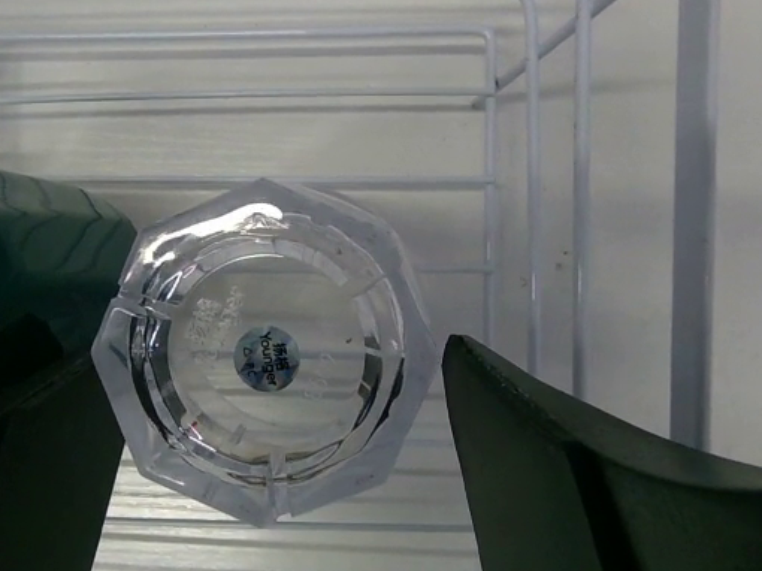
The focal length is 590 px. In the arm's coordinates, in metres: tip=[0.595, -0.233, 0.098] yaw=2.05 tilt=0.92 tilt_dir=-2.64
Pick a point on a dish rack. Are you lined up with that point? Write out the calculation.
Dish rack: at (186, 529)
Where the gripper would land if lowered vertically: (291, 345)
Offset right in the picture ≈ -0.048 m
Offset up in the picture ≈ -0.079 m
Picture right, in the arm's axes = (cos(yaw), sin(yaw)) = (cos(2.05), sin(2.05)) = (-0.461, 0.887)
Picture up, in the arm's axes = (-sin(yaw), cos(yaw)) = (-0.887, -0.461)
Move = offset right * picture right + offset up * picture up = -0.048 * (-0.461, 0.887) + (-0.079) * (-0.887, -0.461) = (0.092, -0.006) m
Goal = tip + move = (0.595, -0.233) + (0.092, -0.006) = (0.687, -0.239) m
Distance to move = sqrt(0.092^2 + (-0.006)^2) = 0.092 m
Lined up (within 0.02 m)? 0.092 >= 0.02, so no
